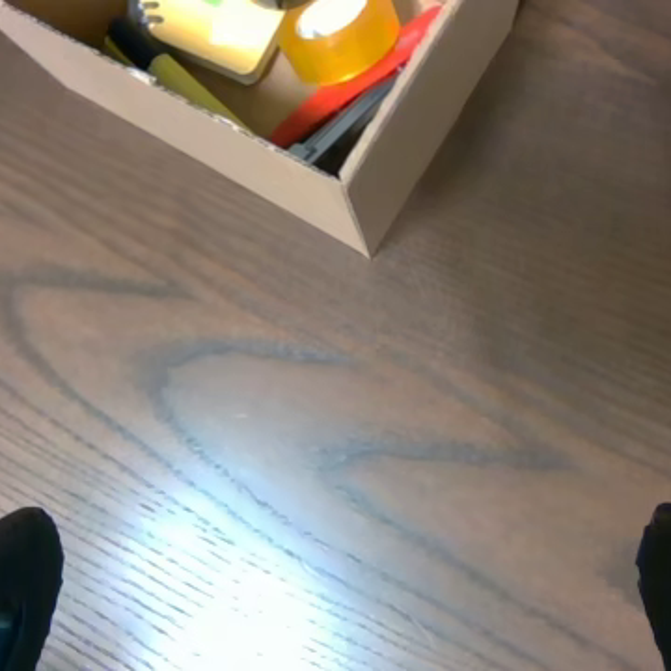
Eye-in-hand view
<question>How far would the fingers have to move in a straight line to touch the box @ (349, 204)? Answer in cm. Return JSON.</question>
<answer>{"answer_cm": 14.0}</answer>
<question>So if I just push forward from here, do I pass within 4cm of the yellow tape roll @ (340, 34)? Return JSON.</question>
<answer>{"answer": false}</answer>
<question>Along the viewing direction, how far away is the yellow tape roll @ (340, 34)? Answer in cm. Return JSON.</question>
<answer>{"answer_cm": 25.8}</answer>
